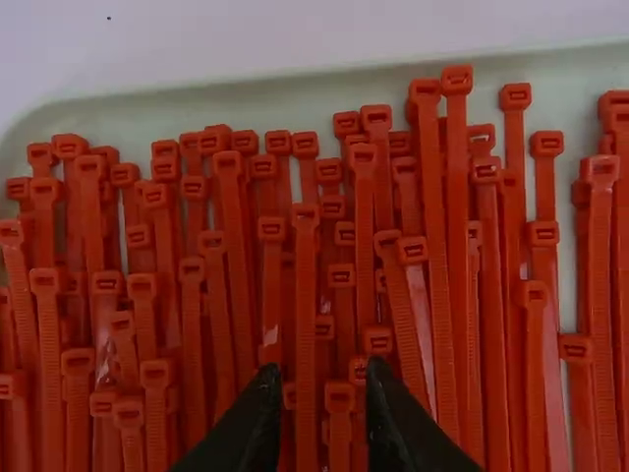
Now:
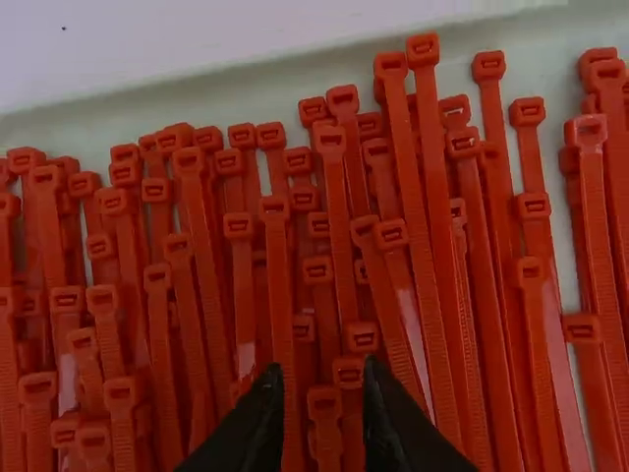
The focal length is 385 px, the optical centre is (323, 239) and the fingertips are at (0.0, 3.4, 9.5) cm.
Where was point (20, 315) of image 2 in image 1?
[62, 294]
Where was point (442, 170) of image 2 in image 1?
[464, 194]
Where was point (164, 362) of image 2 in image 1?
[194, 348]
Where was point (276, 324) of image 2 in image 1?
[300, 324]
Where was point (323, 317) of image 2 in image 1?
[343, 318]
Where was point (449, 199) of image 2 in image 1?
[468, 220]
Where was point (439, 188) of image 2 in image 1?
[460, 210]
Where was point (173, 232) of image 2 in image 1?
[207, 227]
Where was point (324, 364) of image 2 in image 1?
[341, 361]
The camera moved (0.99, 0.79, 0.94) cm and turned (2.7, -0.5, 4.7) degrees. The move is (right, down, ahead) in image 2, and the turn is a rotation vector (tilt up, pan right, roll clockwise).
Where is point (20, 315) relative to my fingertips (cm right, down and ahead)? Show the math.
Match in image 1: (62, 294)
Lens distortion: small
Without the rotation = (62, 294) rotated by (-2.7, 0.5, -4.7) degrees = (71, 333)
Parallax in x = 71 - 20 = 51 px
Pixels from centre = 71 - 323 = -252 px
Depth = (focal length * move right - pixels from centre * move ahead) / parallax = (385 * 0.99 - (-252) * 0.94) / 51 = (381.15 - (-236.88)) / 51 = 618.03 / 51 = 12.1 cm
Right of the camera ≈ -9.7 cm
Down from the camera ≈ 2.4 cm
Offset = (right, down, depth) - fingertips = (-9.7, 2.4, 12.1) - (0.0, 3.4, 9.5) = (-9.7, -1.0, 2.6) cm
Would closing now pinch that exact spot? no
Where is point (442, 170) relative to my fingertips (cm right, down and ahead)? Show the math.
Match in image 1: (464, 194)
Lens distortion: small
Without the rotation = (464, 194) rotated by (-2.7, 0.5, -4.7) degrees = (464, 201)
Parallax in y = 201 - 170 = 31 px
Pixels from centre = 201 - 239 = -38 px
Depth = (focal length * move down - pixels from centre * move ahead) / parallax = (385 * 0.79 - (-38) * 0.94) / 31 = (304.15 - (-35.72)) / 31 = 339.87 / 31 = 11.0 cm
Right of the camera = (x - centre x) * depth / focal length = (442 - 323) * 11.0 / 385 = 3.4 cm
Down from the camera = (y - centre y) * depth / focal length = (170 - 239) * 11.0 / 385 = -2.0 cm
Offset = (right, down, depth) - fingertips = (3.4, -2.0, 11.0) - (0.0, 3.4, 9.5) = (3.4, -5.4, 1.5) cm
Would closing now pinch that exact spot? no
